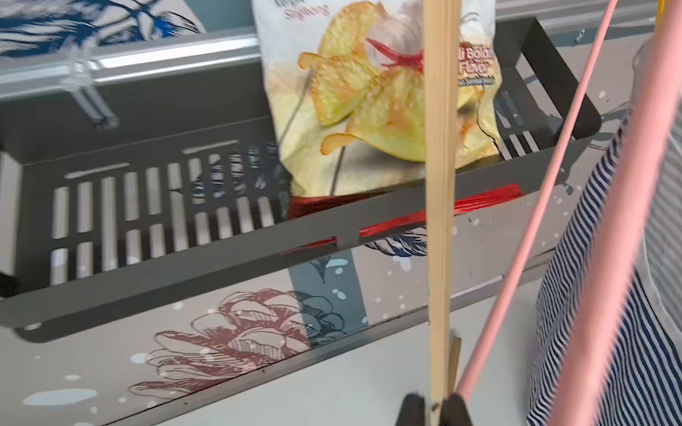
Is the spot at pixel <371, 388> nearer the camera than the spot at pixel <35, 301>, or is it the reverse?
spot at pixel <35, 301>

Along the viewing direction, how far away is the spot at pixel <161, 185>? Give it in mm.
321

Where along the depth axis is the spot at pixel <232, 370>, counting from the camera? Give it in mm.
616

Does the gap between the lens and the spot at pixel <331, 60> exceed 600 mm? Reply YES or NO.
NO

